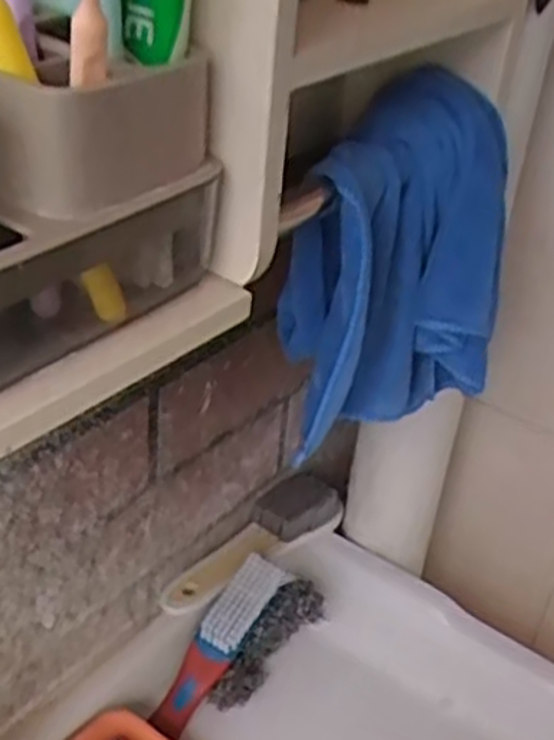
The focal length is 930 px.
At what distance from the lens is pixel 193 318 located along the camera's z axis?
0.390m

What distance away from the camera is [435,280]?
51.8 cm

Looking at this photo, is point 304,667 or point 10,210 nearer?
point 10,210

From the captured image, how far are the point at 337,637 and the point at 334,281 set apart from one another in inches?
12.49

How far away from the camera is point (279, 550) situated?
2.358ft

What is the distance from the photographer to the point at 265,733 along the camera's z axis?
633mm

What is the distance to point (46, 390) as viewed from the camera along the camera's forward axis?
32.7 cm

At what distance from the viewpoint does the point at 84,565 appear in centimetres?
57.8

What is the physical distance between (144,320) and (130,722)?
13.42 inches

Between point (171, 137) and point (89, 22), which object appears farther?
point (171, 137)

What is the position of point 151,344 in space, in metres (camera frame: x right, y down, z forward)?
(-0.049, -0.010, 0.366)

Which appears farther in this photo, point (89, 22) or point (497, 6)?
point (497, 6)

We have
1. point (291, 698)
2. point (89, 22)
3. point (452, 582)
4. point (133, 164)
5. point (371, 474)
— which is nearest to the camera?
point (89, 22)

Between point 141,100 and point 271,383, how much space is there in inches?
14.18

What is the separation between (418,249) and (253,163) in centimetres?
16.5

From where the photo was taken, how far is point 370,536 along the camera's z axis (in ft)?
2.482

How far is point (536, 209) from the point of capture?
0.683m

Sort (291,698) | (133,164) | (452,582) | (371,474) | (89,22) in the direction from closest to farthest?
(89,22) < (133,164) < (291,698) < (371,474) < (452,582)

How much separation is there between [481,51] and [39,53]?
11.37 inches

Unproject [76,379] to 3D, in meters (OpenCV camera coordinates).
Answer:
(-0.072, 0.004, 0.337)

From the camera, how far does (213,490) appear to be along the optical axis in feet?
2.222

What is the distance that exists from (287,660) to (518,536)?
246 mm

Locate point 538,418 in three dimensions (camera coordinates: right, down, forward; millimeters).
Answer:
(211, 39, 749)
